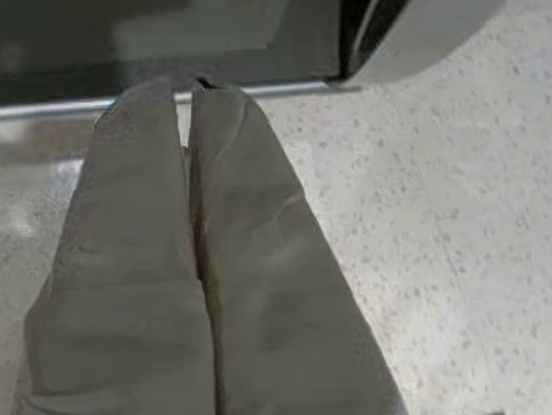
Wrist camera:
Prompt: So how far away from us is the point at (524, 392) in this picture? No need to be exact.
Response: 413mm

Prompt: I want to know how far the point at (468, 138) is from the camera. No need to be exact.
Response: 437mm

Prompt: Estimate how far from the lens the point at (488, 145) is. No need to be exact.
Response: 436mm

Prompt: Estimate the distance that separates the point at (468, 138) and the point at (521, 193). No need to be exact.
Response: 34mm

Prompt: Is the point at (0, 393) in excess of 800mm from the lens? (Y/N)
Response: N

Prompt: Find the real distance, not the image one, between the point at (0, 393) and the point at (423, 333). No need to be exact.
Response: 190mm

